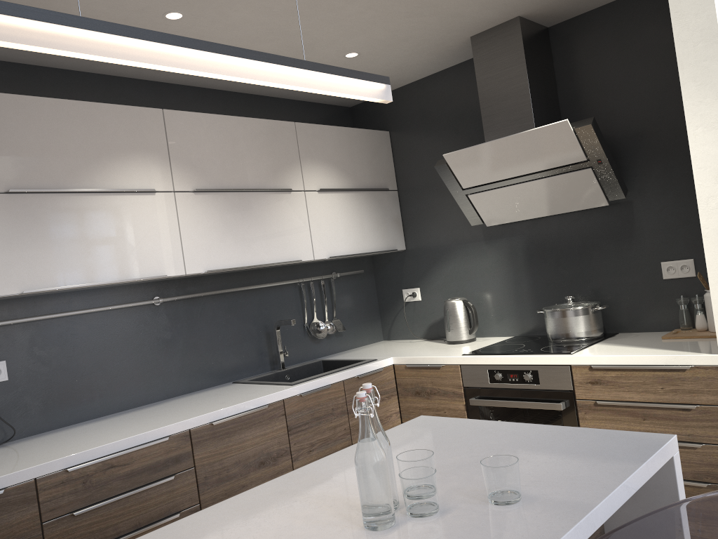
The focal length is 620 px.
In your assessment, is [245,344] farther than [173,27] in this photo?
Yes

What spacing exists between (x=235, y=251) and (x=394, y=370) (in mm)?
1122

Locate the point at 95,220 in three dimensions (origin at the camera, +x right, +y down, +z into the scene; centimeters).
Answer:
(-113, -21, 266)

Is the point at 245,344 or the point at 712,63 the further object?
the point at 245,344

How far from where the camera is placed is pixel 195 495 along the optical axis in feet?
8.38

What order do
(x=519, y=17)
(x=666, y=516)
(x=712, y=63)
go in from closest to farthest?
(x=666, y=516), (x=712, y=63), (x=519, y=17)

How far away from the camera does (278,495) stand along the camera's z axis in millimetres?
1497

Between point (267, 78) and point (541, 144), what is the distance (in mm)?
2115

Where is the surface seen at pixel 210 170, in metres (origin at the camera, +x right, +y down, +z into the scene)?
(-0.74, -0.49, 3.10)

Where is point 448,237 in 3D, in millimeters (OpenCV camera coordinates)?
(559, -200, 3889)

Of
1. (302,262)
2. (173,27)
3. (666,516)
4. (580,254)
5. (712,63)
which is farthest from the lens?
(302,262)

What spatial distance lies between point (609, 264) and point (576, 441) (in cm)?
185

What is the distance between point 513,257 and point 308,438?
156cm

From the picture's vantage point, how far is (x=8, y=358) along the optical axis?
2650 millimetres

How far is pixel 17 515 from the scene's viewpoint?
2.08m

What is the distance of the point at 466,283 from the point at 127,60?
9.93ft

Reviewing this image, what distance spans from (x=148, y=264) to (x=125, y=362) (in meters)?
0.54

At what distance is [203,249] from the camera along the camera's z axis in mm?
3023

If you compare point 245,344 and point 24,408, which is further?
point 245,344

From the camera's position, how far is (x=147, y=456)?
7.95 ft

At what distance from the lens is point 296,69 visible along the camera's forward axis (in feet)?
4.21

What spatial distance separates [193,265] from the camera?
9.75 feet

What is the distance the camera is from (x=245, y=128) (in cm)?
328
